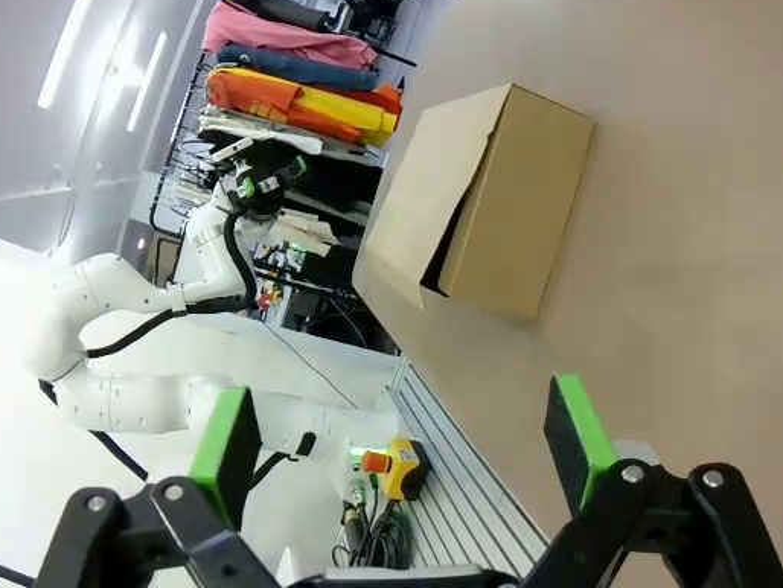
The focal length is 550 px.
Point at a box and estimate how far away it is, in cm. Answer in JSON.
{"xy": [471, 223], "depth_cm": 43.6}
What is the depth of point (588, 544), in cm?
8.4
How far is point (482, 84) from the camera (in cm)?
74.8
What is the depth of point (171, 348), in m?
1.893
